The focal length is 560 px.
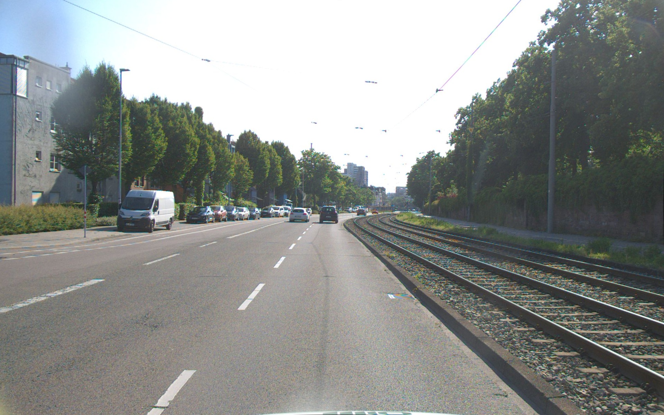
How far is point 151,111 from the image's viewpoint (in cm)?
5181

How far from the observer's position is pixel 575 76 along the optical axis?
118 ft

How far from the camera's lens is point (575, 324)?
26.6 ft

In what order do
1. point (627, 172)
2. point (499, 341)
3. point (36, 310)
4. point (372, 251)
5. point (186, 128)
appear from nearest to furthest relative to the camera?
point (499, 341), point (36, 310), point (372, 251), point (627, 172), point (186, 128)

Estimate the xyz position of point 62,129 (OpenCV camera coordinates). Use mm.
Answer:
(-18061, -4695, 36605)

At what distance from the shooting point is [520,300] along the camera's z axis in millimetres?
10296

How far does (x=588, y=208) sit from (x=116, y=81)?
31.1 metres

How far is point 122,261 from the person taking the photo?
15675mm

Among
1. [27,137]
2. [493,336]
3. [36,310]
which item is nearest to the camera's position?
[493,336]

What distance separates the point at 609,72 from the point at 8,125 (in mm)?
37974

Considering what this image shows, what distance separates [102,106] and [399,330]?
3506 centimetres

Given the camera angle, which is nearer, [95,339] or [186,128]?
[95,339]

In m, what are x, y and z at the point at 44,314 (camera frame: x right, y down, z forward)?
(-4.20, 1.51, 8.01)

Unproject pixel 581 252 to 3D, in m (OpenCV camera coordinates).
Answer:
(8.02, 1.53, 18.33)

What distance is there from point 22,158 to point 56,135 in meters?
4.16

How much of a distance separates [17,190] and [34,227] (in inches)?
509

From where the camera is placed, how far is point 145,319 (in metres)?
7.65

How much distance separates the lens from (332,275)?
1312 centimetres

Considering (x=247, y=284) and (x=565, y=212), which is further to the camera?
(x=565, y=212)

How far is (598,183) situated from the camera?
26942 millimetres

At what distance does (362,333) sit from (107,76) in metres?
36.4

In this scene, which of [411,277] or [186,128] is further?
[186,128]

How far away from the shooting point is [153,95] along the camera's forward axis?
53592mm
